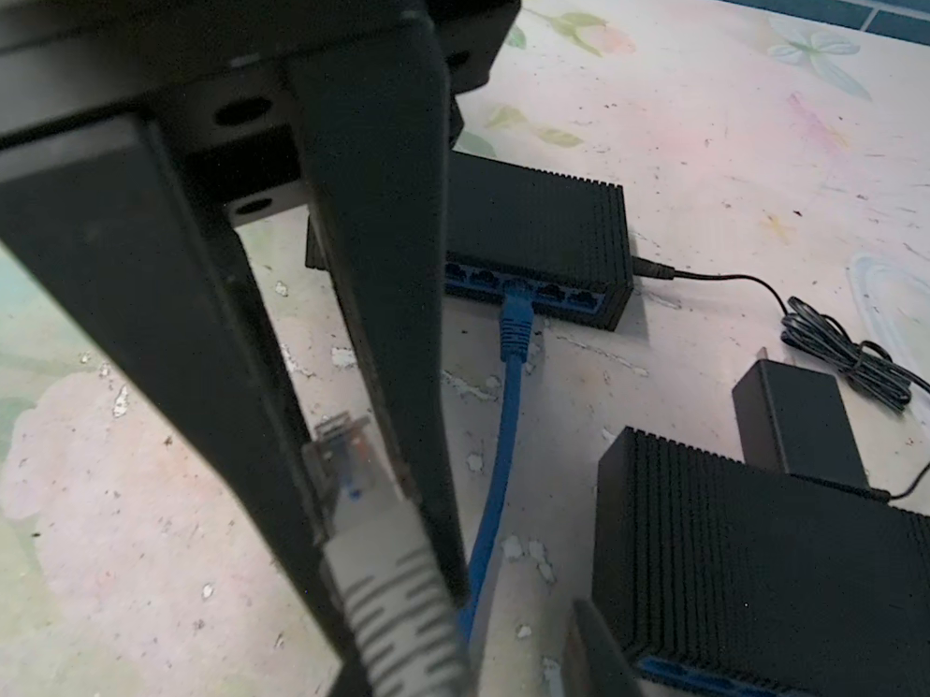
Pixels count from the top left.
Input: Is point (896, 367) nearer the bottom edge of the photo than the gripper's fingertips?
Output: No.
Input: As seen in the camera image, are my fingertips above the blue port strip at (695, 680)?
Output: Yes.
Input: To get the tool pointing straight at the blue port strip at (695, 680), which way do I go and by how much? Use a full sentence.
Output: The gripper is lined up with the blue port strip at (695, 680) once it moves 2.7 inches right and 3.9 inches down.
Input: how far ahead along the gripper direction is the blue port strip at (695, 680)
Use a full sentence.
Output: The forward distance from the fingertips along the gripper's pointing direction to the blue port strip at (695, 680) is 2.1 inches.
